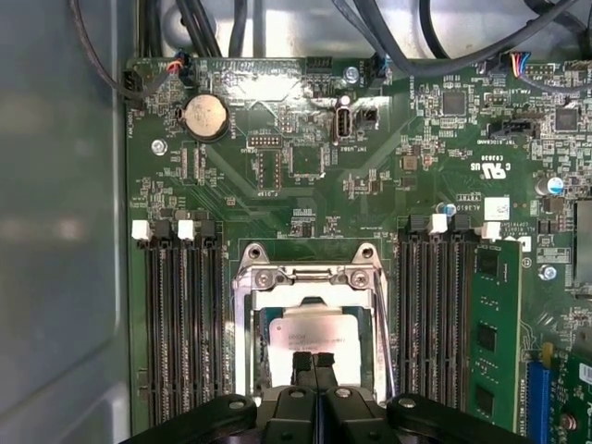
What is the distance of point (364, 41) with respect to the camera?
0.19m

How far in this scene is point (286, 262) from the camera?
18.1 cm

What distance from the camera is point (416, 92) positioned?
0.597 ft

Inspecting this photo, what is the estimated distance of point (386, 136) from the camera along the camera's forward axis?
18.2cm

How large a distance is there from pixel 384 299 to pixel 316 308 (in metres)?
0.03

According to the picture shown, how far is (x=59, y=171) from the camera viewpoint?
0.429ft

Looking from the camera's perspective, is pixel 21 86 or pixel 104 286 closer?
pixel 21 86

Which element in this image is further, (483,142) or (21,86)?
(483,142)

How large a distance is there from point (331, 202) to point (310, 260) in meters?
0.03

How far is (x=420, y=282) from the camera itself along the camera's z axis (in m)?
0.18

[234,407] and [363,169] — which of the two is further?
[363,169]

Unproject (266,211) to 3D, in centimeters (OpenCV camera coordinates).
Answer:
(-1.3, -0.7, 18.1)

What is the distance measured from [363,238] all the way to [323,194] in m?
0.03

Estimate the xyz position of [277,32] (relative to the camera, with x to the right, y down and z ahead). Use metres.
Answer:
(-0.009, -0.103, 0.194)

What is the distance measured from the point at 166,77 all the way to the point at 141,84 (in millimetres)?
22

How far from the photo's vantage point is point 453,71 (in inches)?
7.18

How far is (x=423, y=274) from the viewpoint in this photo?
7.15 inches
